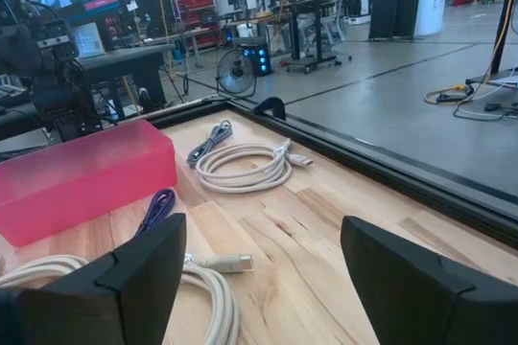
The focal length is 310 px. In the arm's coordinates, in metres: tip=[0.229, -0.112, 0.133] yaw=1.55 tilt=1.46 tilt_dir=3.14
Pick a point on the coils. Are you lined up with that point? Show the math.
Coils: pixel (223, 301)
Going straight down, the gripper lands: below the picture
Offset right in the picture ≈ -0.044 m
Offset up in the picture ≈ 0.096 m
Picture right, in the arm's axes = (cos(yaw), sin(yaw)) = (cos(1.55), sin(1.55)) = (0.021, 1.000)
Picture up, in the arm's axes = (-sin(yaw), cos(yaw)) = (-1.000, 0.021)
Move = offset right × picture right + offset up × picture up = -0.044 × (0.021, 1.000) + 0.096 × (-1.000, 0.021) = (-0.097, -0.042) m
New position = tip + move = (0.229, -0.112) + (-0.097, -0.042) = (0.132, -0.154) m
Length of the move = √((-0.097)² + (-0.042)²) = 0.106 m
Lined up (within 0.02 m)? 0.106 ≥ 0.02, so no
